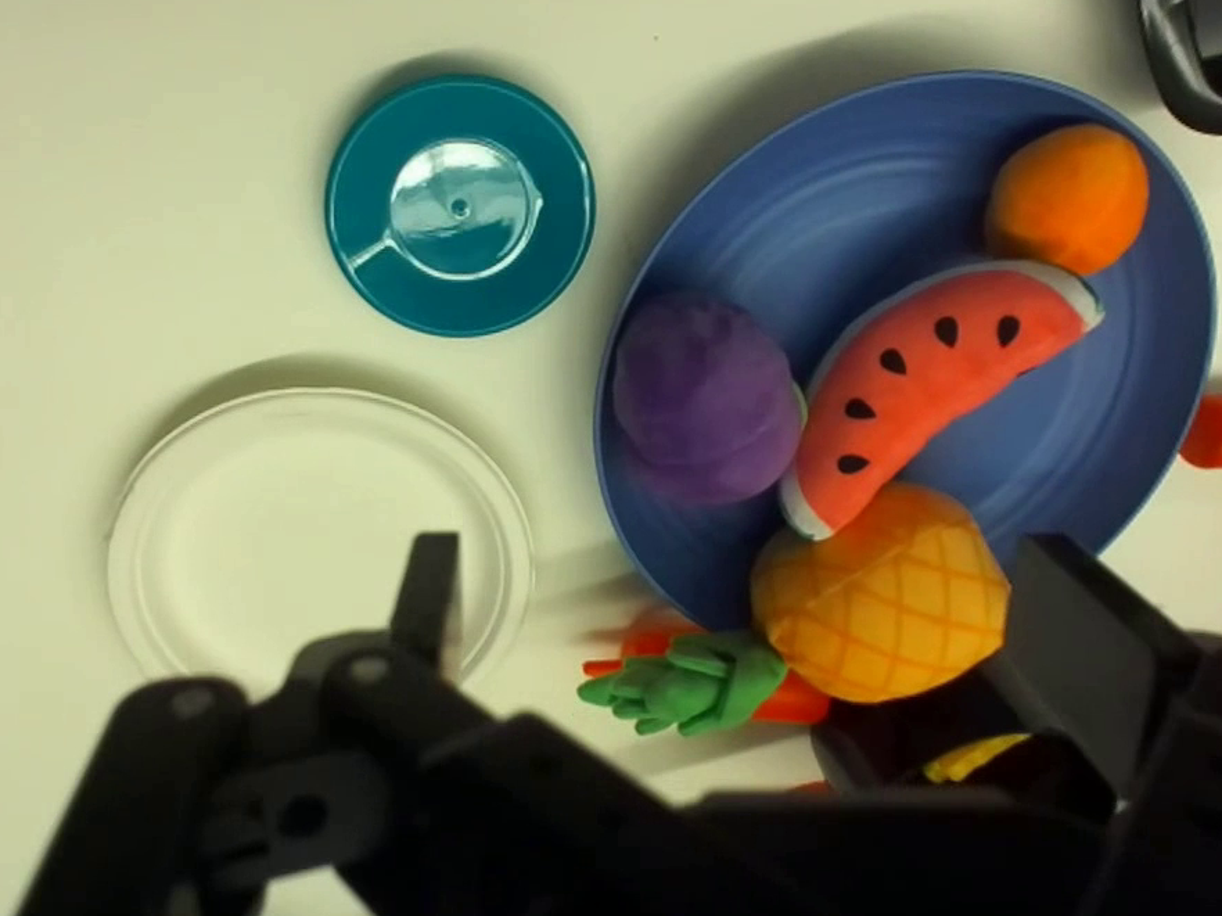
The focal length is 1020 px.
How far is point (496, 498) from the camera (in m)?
0.43
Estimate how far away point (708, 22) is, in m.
0.37
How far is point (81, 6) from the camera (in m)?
0.34
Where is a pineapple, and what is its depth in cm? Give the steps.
Pixel: (884, 595)
Opposite edges: (773, 648), (989, 551)
Size in pixels = sqrt((989 - 773)^2 + (648 - 551)^2) = 237 px
Actual size: about 9.5 cm
Depth = focal length * actual size / size in pixels = 1020 * 9.5 / 237 = 40.9 cm
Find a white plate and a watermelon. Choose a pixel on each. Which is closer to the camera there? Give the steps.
White plate: pixel (293, 534), depth: about 43.7 cm
Watermelon: pixel (933, 390), depth: about 38.3 cm
Comparison: 38.3 < 43.7
Closer: watermelon
